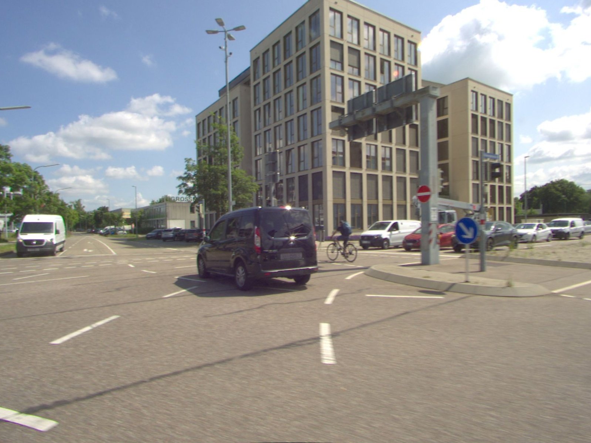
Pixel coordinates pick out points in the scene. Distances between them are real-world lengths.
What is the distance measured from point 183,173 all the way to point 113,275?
24167 millimetres

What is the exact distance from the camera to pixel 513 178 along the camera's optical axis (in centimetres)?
6488

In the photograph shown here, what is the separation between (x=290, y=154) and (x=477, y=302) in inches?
1646

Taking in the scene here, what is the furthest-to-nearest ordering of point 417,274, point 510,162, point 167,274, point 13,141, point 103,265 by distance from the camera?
point 510,162 → point 13,141 → point 103,265 → point 167,274 → point 417,274

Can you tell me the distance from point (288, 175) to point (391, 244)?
2505cm

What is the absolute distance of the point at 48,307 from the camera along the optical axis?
687 cm

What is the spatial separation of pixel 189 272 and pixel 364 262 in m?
6.82

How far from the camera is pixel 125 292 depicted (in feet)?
27.7

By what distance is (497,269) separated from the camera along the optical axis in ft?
39.2

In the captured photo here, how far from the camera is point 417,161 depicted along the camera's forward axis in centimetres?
4974

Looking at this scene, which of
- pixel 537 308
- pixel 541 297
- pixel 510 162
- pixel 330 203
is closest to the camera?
pixel 537 308

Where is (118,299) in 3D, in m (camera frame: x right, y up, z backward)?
(-3.69, -1.57, -7.49)

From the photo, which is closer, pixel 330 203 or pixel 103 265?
pixel 103 265

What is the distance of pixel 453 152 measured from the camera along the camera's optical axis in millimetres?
58930

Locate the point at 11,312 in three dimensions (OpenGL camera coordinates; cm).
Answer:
(-519, -160, -653)

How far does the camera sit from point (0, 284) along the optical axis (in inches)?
400

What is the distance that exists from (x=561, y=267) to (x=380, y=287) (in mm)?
7438

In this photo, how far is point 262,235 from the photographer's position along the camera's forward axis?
7.63 m

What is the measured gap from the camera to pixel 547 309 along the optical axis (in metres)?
6.61

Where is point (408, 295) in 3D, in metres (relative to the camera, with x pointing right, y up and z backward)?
(2.47, -1.55, -7.91)

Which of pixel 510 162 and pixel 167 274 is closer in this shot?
pixel 167 274

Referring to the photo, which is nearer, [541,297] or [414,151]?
[541,297]

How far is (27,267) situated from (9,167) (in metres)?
13.6
